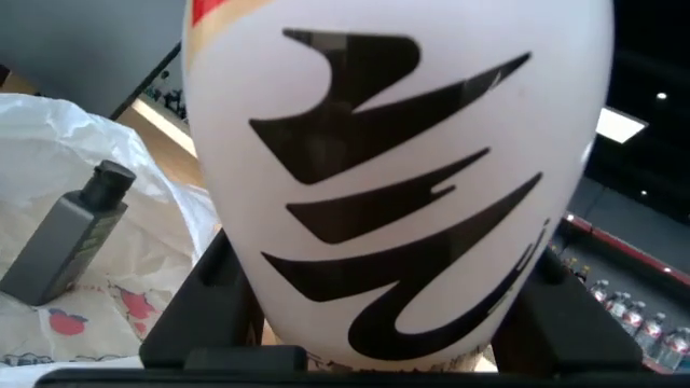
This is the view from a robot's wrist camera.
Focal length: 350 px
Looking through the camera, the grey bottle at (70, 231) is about 312 mm away.
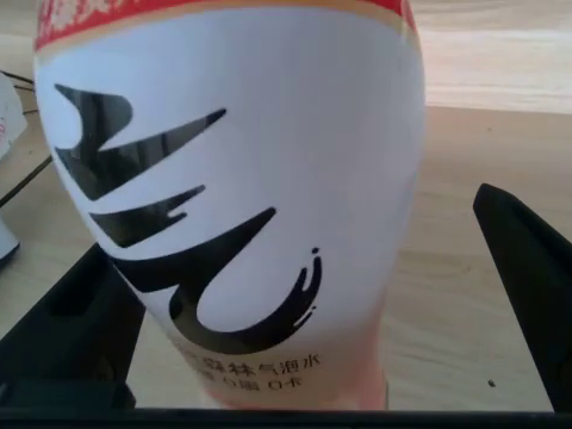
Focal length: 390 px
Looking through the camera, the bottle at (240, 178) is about 53 mm away.
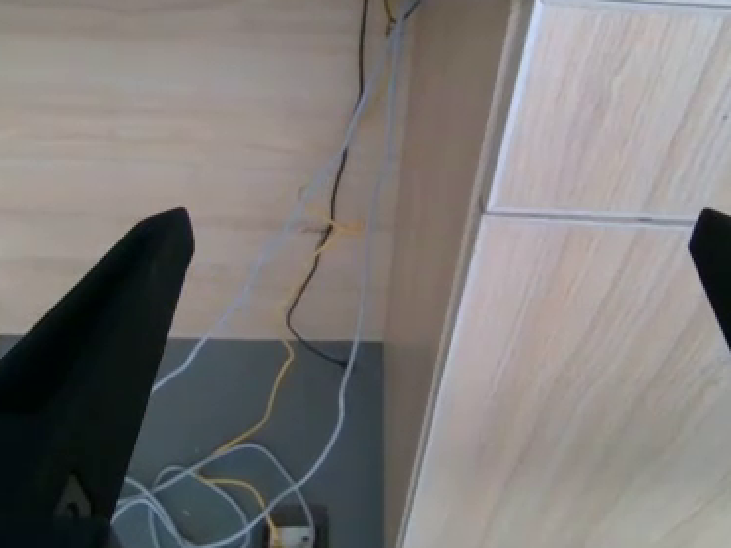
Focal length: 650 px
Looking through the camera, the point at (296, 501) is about 1085 mm away.
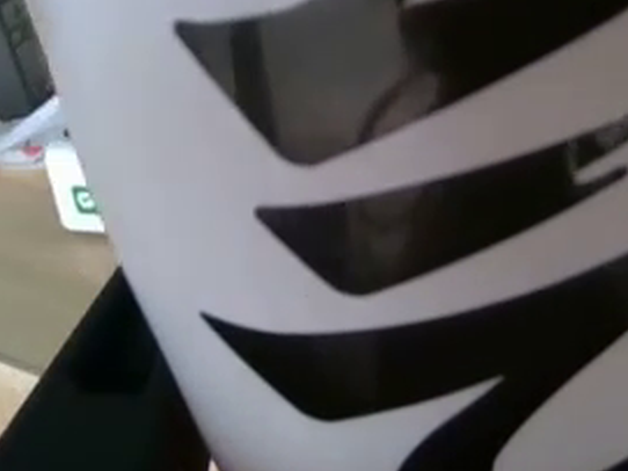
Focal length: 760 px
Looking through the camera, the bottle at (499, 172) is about 51 mm away.
